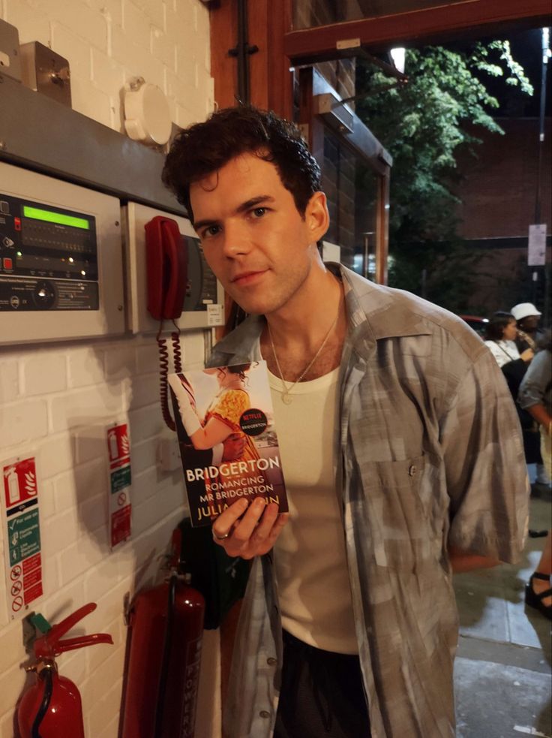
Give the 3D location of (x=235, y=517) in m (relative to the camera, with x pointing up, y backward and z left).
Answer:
(-0.28, -1.01, 0.08)

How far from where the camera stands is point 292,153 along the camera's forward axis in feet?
3.92

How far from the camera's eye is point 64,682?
1141 mm

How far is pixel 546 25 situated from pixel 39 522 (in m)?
1.99

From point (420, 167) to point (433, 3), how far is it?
7285mm

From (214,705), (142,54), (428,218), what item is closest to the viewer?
(142,54)

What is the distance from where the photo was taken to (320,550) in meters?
1.25

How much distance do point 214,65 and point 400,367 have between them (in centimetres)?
138

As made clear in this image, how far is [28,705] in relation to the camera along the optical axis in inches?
42.8

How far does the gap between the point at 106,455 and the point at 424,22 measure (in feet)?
5.24

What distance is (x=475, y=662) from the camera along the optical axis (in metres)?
2.64

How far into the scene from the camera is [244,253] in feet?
3.69

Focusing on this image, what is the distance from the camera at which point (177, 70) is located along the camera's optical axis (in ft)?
5.47

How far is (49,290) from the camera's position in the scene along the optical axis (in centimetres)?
112

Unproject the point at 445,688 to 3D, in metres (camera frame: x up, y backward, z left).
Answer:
(-0.71, -1.19, -0.38)

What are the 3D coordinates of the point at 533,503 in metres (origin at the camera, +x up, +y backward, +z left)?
(-1.14, -4.52, -2.18)

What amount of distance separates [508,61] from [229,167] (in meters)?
7.46

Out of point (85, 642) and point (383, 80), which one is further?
point (383, 80)

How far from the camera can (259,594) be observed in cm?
134

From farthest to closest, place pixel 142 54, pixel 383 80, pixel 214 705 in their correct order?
pixel 383 80, pixel 214 705, pixel 142 54

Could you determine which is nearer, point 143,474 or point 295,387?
point 295,387

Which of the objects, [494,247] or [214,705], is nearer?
[214,705]

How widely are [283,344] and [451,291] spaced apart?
9226 millimetres
